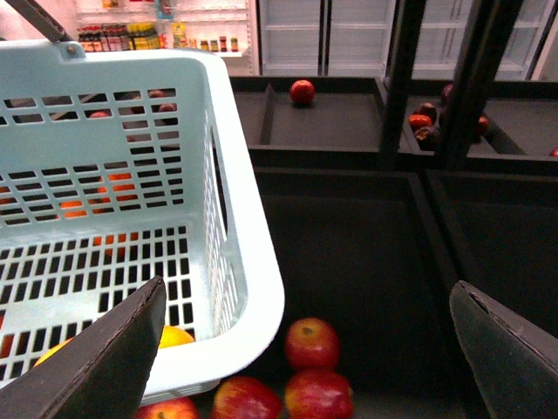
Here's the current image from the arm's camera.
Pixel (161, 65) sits 30 centimetres from the camera.
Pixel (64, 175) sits 34 centimetres from the camera.
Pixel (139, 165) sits 36 centimetres from the camera.
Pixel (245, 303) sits 16 centimetres from the camera.
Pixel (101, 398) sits 7 centimetres from the camera.
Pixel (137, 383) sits 8 centimetres from the camera.
